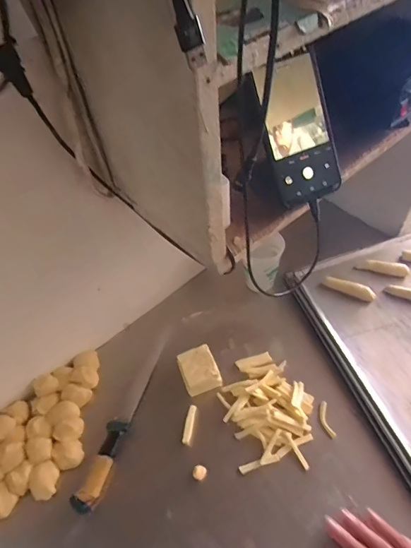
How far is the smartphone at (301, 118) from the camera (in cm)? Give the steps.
Edge pixels: (281, 60), (311, 201)
Physical size parallel to the image plane ≈ 15.4 cm
Size in pixels = √((311 - 281)² + (201 - 60)²) = 144 px
Focal length ≈ 400 px
Distance from the camera = focal length × physical size / size in pixels = 400 × 15.4 / 144 = 42.8 cm
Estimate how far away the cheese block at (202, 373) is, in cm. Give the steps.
Edge pixels: (190, 349), (207, 392)
Physical size parallel to the image plane ≈ 7.5 cm
Size in pixels = √((207 - 190)² + (392 - 349)²) = 46 px
Distance from the camera = focal length × physical size / size in pixels = 400 × 7.5 / 46 = 65.2 cm
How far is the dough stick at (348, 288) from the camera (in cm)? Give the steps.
Edge pixels: (324, 278), (375, 298)
Physical size parallel to the image plane ≈ 9.8 cm
Size in pixels = √((375 - 324)² + (298 - 278)²) = 55 px
Distance from the camera = focal length × physical size / size in pixels = 400 × 9.8 / 55 = 71.3 cm
